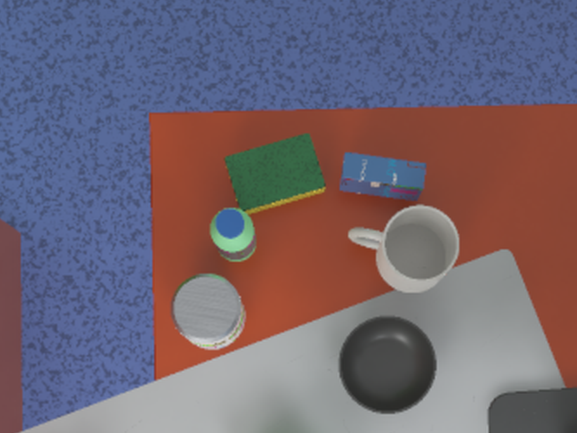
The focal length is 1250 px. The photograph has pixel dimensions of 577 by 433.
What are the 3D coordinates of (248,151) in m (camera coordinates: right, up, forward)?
(-0.045, 0.073, 1.429)

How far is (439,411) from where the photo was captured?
140.8 cm

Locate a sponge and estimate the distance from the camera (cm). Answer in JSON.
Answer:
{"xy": [276, 174], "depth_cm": 142.4}

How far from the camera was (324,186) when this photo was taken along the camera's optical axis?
1422mm

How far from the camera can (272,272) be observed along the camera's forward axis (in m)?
1.438

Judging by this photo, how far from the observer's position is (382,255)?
1352 mm

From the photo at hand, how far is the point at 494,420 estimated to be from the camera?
1.396 metres

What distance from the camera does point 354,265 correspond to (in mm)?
1439

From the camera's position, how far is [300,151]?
1428mm

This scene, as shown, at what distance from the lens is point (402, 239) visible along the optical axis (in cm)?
143.8
